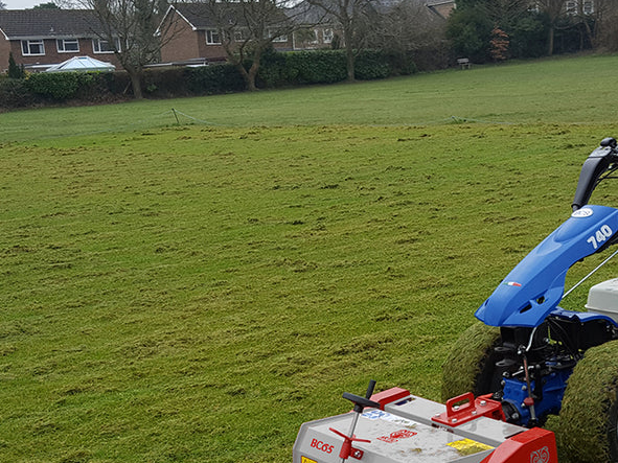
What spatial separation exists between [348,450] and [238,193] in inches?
429

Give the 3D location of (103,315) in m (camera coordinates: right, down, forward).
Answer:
(-1.80, 0.74, 8.34)

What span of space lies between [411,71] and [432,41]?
10.2ft

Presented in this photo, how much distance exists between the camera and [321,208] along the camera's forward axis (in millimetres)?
12790

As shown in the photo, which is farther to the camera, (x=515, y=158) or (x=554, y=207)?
(x=515, y=158)

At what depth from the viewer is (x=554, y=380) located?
14.8ft

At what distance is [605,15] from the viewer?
66089mm

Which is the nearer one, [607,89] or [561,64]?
[607,89]

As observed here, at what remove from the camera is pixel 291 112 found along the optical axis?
34.2m

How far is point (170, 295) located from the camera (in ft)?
29.1

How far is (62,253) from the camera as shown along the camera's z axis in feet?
36.8

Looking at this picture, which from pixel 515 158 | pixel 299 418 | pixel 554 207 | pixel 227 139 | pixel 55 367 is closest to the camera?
pixel 299 418

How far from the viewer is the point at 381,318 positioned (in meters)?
7.48

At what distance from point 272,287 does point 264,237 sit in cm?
238

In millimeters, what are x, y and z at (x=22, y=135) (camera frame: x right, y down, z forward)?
(-9342, -3124, 31480)

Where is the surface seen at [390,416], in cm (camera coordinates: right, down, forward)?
(37, 85, 429)

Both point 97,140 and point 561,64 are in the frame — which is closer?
point 97,140

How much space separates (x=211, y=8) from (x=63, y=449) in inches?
2454

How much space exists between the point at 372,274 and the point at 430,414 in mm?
4804

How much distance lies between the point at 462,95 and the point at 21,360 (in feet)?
103

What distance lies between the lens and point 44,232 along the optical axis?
41.8 feet

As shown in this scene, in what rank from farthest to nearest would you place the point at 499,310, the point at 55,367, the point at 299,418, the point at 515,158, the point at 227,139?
1. the point at 227,139
2. the point at 515,158
3. the point at 55,367
4. the point at 299,418
5. the point at 499,310

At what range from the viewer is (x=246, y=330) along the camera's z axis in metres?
7.53
